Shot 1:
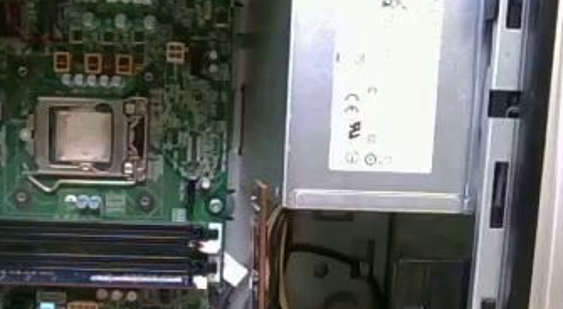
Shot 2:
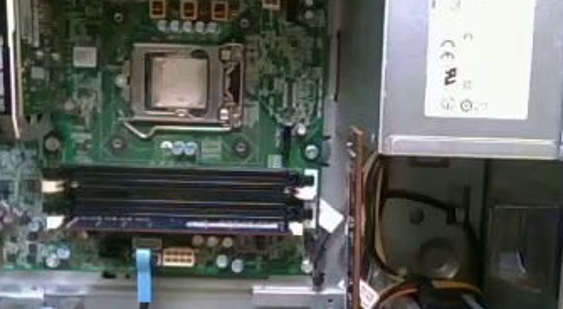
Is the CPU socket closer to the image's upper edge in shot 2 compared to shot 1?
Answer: yes
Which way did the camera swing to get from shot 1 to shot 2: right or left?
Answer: left
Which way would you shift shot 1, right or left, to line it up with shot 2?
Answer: right
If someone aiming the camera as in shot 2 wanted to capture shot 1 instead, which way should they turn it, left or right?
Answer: right
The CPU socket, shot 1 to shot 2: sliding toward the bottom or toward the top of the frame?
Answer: toward the top
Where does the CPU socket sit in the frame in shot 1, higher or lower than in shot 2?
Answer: lower
